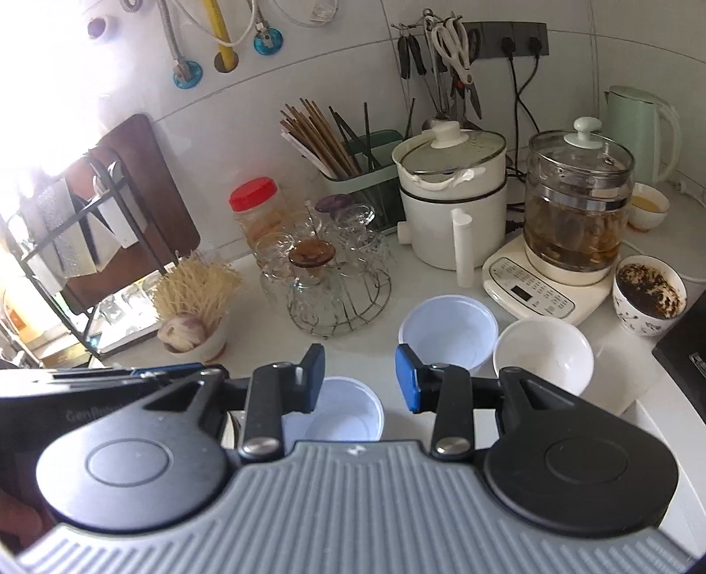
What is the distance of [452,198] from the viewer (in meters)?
0.416

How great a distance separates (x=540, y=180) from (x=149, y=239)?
2.038ft

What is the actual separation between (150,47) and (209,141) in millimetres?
231

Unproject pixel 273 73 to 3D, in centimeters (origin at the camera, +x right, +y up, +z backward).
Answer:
(-14.9, 35.1, -49.4)

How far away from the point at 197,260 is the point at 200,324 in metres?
0.117

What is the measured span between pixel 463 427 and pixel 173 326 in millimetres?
455

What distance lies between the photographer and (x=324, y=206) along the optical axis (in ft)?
1.603

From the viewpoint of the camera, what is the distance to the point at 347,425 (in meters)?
0.350

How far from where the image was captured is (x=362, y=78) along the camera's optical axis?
53.7 cm

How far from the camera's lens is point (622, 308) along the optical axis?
0.306 meters

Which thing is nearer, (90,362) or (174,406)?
(174,406)

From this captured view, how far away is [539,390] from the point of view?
7.3cm

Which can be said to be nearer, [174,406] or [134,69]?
[174,406]

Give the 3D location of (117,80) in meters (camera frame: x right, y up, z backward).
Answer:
(-0.445, 0.350, -0.405)

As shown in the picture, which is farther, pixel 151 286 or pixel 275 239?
pixel 151 286

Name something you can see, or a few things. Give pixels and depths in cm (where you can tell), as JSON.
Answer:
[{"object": "wire rack", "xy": [340, 300]}, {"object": "patterned cup", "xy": [649, 296]}, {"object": "glass kettle", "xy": [578, 208]}, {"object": "white bowl", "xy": [543, 353], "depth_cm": 34.5}]

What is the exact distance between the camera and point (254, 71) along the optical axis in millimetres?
484

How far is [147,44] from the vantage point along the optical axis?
38.5cm
